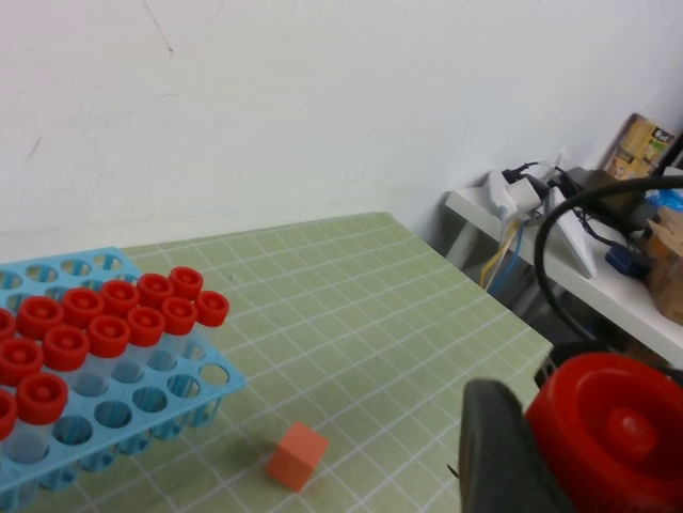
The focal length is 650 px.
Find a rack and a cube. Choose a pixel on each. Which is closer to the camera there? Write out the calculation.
Rack: at (64, 262), depth ≈ 57.7 cm
Cube: at (297, 455), depth ≈ 51.8 cm
Depths: 51.8 < 57.7
Closer: cube
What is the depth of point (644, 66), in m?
1.587
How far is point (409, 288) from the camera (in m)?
0.915
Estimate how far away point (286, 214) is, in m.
0.881
